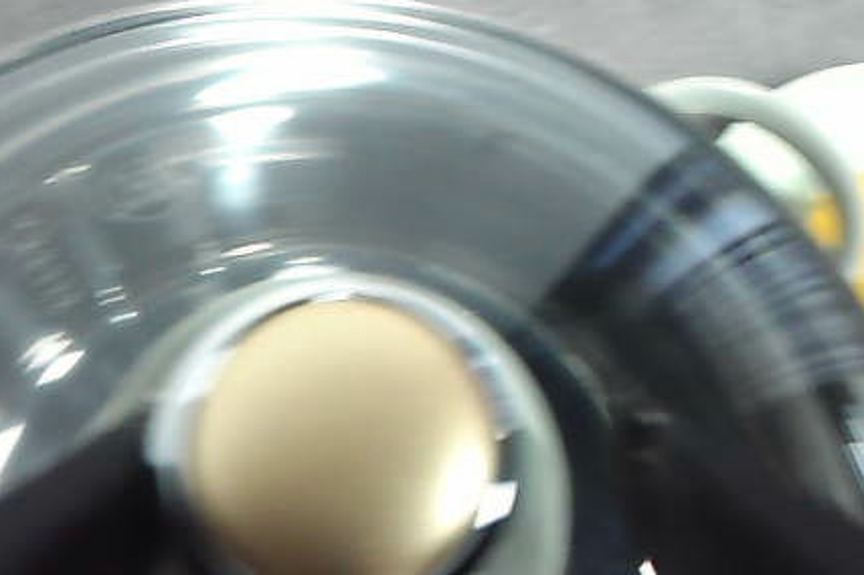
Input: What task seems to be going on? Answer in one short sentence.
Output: The gripper may be reaching for the lid's knob, though the photo alone doesn't make the task certain.
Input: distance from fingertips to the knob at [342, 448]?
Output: 1.7 centimetres
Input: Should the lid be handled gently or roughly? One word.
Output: Gently
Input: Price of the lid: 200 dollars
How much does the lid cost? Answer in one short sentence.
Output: The lid costs 200 dollars.
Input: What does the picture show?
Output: A blurry close-up of a shiny, see-through lid with a round gold-coloured knob, with part of a white and yellow item with a handle behind it.
